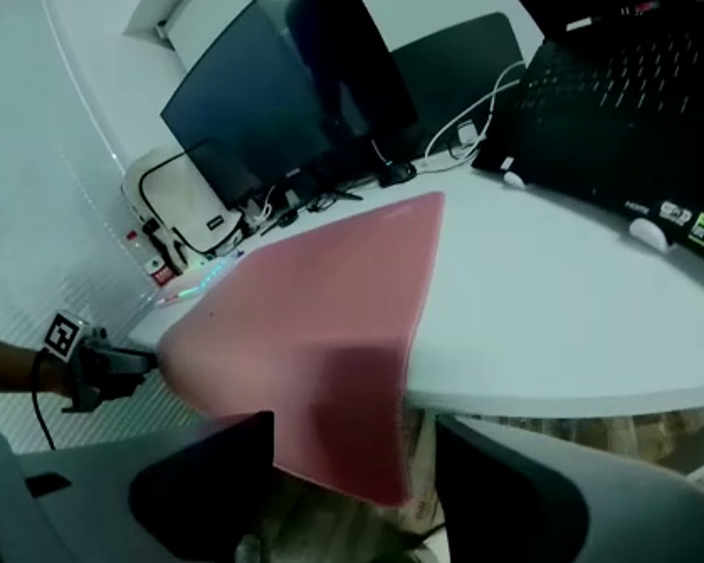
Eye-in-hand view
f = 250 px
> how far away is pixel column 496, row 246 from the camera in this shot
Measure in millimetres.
~195 millimetres.
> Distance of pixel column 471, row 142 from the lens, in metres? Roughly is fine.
~0.49 metres.
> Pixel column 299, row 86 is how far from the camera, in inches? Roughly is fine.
~17 inches.
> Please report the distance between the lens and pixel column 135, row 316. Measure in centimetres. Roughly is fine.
~62 centimetres.
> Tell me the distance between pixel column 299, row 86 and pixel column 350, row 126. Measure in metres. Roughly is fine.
~0.13 metres.
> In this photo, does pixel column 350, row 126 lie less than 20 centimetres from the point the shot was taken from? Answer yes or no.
No.
